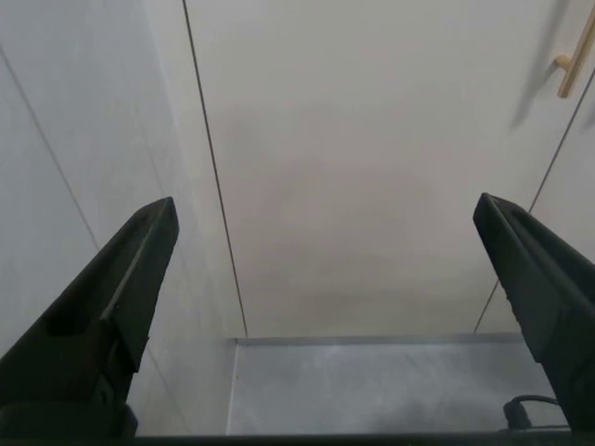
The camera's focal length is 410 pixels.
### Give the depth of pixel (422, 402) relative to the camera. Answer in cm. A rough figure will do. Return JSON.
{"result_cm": 70}

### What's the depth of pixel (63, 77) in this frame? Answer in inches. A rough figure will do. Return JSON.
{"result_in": 9}

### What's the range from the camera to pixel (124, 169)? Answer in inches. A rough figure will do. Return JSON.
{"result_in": 12}

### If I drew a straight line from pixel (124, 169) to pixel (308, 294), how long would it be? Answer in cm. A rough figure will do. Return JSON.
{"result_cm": 40}

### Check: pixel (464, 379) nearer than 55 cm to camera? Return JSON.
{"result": false}

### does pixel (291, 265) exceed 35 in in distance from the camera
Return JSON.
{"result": false}

